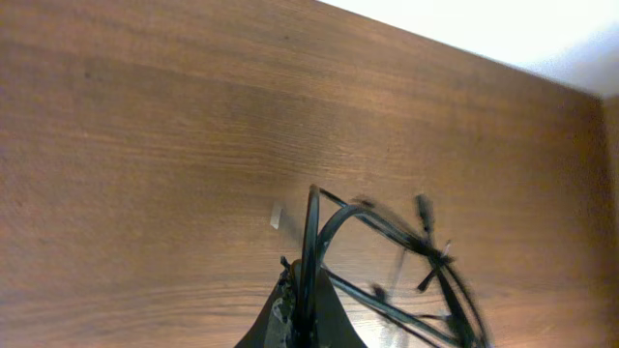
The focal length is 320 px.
Query: Estimate depth: the surface at column 185, row 279.
Result: 33.1 cm
Query: How much farther away does the surface at column 387, row 42 sit than the surface at column 106, row 133?
Result: 17.3 cm
Query: What's the spatial distance between the surface at column 540, row 53 and the surface at column 185, row 279?
Result: 67.5 cm
Query: Distance of the surface at column 148, row 170 from the lens?
Result: 33.2 cm
Query: Say which is more distant from the camera: the surface at column 264, row 245 or the surface at column 280, row 307.
Result: the surface at column 264, row 245
